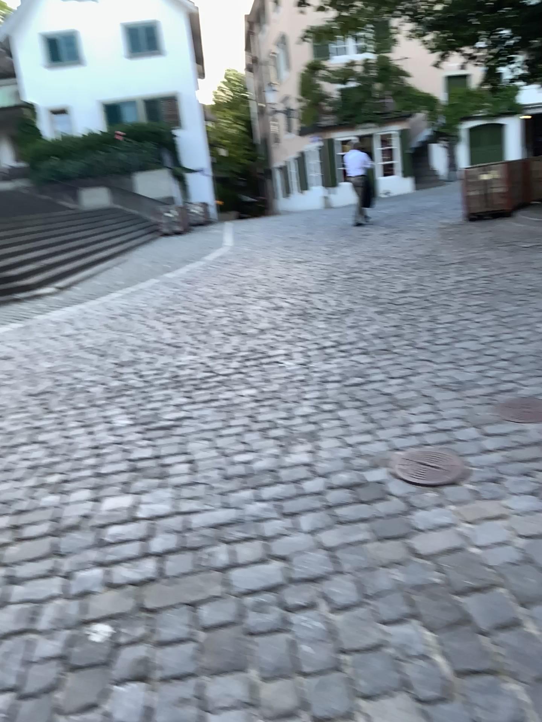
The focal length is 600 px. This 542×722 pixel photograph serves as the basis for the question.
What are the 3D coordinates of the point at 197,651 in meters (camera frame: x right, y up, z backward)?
(-0.21, -0.85, -1.71)

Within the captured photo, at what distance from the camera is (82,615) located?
191 centimetres

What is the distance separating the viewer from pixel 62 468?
3.02 metres

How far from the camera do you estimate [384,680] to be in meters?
1.54

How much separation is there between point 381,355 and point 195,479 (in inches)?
73.9

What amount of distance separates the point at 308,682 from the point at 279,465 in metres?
1.25

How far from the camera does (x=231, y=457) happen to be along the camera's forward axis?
2920 millimetres

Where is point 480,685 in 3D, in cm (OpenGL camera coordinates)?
(52, -83, -150)

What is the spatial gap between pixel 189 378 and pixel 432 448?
1.99m

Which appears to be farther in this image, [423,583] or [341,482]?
[341,482]

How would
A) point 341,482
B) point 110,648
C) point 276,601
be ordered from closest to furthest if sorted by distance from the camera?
point 110,648 → point 276,601 → point 341,482

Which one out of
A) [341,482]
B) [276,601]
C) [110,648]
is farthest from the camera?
[341,482]

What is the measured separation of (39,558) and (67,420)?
1.54 m

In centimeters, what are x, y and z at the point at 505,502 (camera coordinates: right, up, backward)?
(89, -56, -226)

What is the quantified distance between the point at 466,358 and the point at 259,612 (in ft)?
8.24

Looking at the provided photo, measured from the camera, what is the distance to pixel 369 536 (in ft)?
7.04

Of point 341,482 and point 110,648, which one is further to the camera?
point 341,482

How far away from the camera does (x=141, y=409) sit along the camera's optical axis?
374cm

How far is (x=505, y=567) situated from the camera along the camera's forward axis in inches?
75.5

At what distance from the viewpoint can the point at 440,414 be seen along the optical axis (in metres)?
3.08

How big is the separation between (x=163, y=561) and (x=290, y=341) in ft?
9.25

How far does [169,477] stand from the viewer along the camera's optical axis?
9.15 ft
